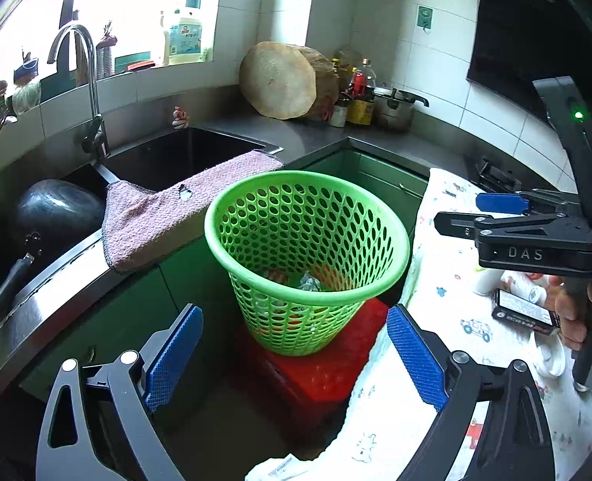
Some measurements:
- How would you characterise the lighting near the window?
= The window area is very bright and appears overexposed.
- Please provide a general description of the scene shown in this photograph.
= The photograph shows a kitchen with a dark countertop, a sink beneath a window and green cabinets. A green perforated basket rests on a red support in the centre, while a patterned white cloth holding several small items lies to the right. Black gripper jaws with blue textured pads extend into the foreground, and part of another gripping device is visible on the right.
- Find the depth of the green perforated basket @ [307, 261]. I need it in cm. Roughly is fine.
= 51
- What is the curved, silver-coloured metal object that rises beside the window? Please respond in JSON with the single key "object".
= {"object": "faucet"}
